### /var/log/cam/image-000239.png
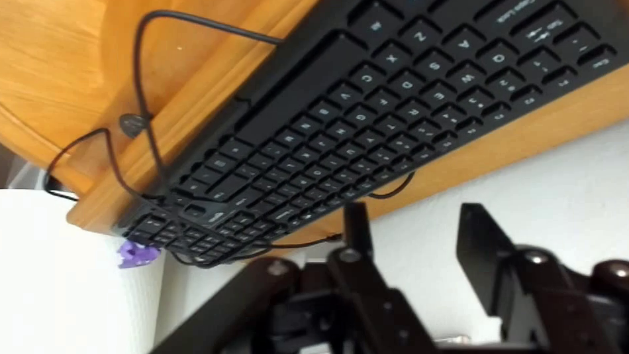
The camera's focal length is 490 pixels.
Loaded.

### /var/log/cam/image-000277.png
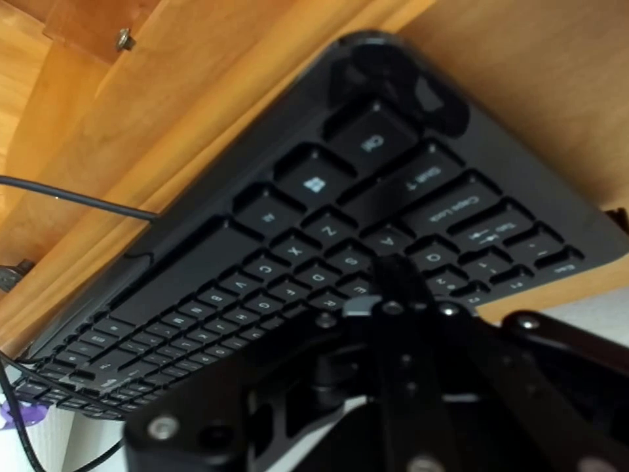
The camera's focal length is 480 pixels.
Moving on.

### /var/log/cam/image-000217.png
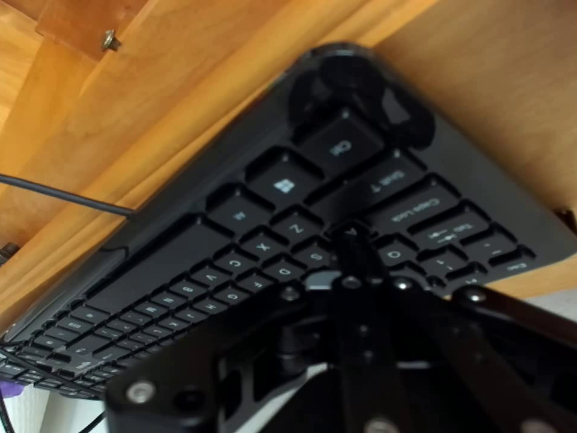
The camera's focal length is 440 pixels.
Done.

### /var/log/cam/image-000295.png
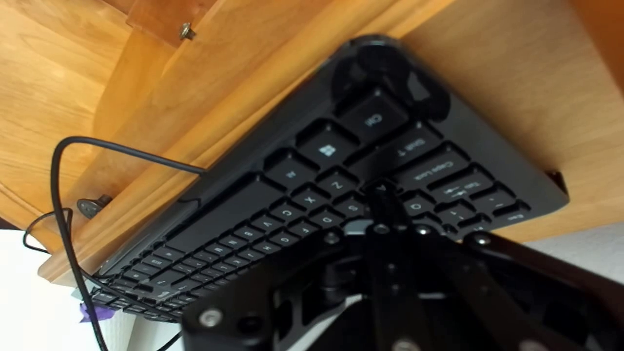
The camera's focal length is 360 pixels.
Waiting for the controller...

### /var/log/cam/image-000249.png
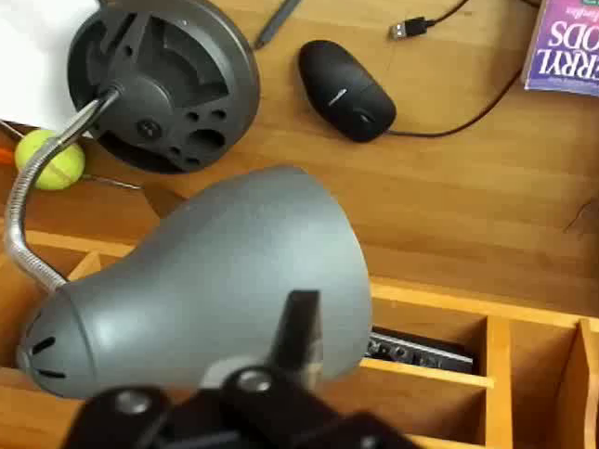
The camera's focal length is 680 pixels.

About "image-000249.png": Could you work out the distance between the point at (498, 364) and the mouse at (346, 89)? I'd say 28.7 cm.
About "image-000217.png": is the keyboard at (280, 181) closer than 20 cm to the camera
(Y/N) Y
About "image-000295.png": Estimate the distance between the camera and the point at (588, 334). The camera is 9.3 cm from the point at (588, 334).
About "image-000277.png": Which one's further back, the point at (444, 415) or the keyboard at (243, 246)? The keyboard at (243, 246) sits farther back.
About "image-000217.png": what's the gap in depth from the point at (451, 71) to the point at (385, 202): The gap is 2.1 cm.
